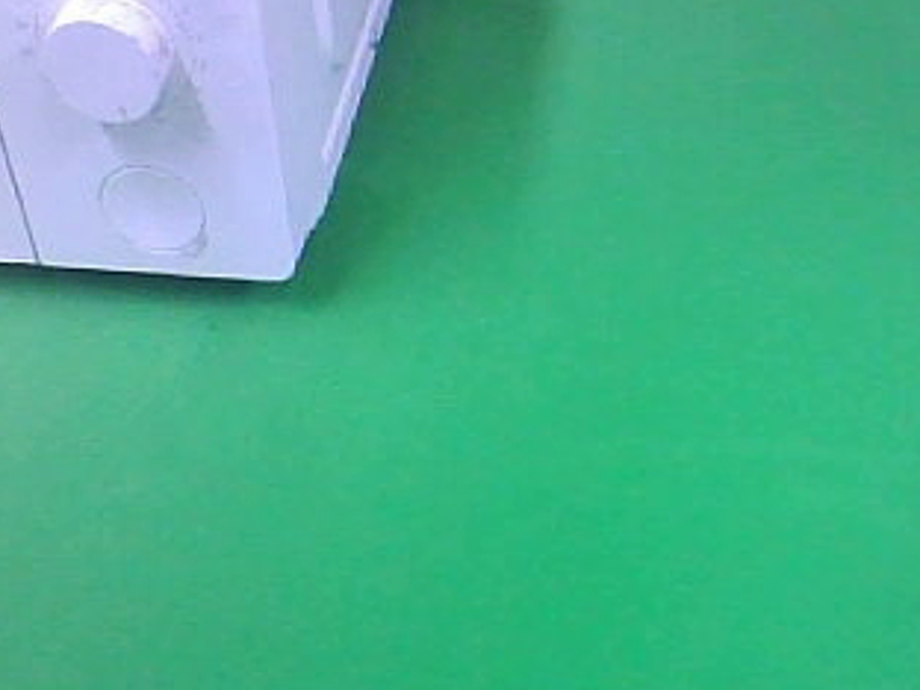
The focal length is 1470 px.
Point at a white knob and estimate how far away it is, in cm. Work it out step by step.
Position in the image: (110, 45)
Endpoints: (79, 111), (135, 0)
Size in the image = sqrt((135 - 79)**2 + (111 - 0)**2) = 124 px
Actual size ~ 3.8 cm
Distance = focal length * actual size / size in the image = 1470 * 3.8 / 124 = 45.0 cm
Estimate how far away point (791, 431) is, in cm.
50.8
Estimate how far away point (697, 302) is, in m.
0.550
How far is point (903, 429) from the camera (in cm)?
51.0
